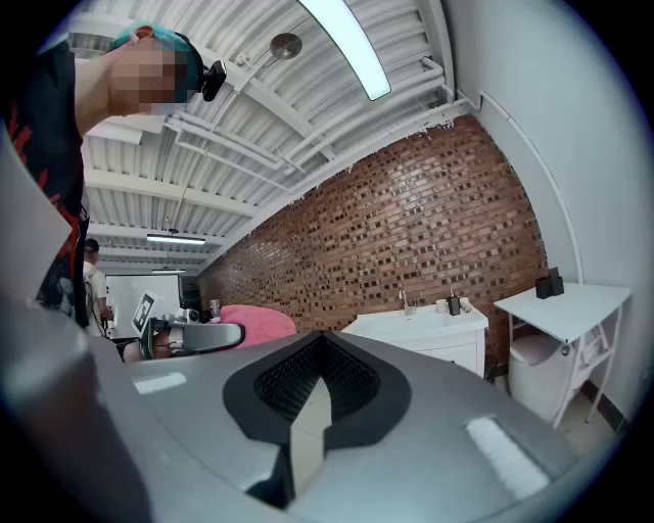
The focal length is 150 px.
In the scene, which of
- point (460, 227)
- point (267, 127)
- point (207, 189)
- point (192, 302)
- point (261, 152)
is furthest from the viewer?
point (192, 302)

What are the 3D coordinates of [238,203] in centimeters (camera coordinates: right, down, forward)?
(-155.5, -87.3, 245.6)

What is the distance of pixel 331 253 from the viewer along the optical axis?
1.741 metres

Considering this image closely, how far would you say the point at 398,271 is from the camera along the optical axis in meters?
1.338

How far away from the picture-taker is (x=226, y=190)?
6.978ft

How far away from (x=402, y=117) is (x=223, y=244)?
4411 millimetres

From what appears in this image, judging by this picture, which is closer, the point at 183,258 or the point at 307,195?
the point at 307,195

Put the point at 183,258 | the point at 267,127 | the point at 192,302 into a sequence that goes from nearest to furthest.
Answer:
the point at 267,127 → the point at 192,302 → the point at 183,258

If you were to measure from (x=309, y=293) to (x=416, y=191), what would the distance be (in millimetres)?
1636

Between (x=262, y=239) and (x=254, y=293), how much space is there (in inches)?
38.33

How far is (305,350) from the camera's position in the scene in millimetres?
88

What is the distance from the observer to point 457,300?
2.831 ft

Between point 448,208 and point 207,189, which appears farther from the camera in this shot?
point 207,189

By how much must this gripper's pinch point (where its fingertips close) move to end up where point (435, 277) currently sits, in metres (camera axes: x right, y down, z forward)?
(0.944, 0.157, 1.043)

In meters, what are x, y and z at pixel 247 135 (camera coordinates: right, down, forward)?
(-0.884, -1.327, 1.377)

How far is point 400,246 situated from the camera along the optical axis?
1339mm

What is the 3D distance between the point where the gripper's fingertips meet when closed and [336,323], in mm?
1712

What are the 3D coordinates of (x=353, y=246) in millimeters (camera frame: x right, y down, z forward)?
(282, -66, 1602)

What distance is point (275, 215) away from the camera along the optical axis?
2362 mm

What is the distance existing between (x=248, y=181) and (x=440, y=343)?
2.802 m

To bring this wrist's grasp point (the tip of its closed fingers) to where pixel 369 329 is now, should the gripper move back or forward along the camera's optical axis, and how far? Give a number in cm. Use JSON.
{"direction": "forward", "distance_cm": 107.0}

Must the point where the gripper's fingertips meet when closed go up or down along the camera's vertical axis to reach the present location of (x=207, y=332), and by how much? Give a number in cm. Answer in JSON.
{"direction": "down", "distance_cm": 4.4}

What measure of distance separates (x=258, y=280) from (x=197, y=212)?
1.759 m

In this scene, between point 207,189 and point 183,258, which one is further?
point 183,258

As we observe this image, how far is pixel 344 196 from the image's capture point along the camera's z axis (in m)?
1.693

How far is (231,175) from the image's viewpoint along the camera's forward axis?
186.2 centimetres

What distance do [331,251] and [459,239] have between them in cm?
126.3
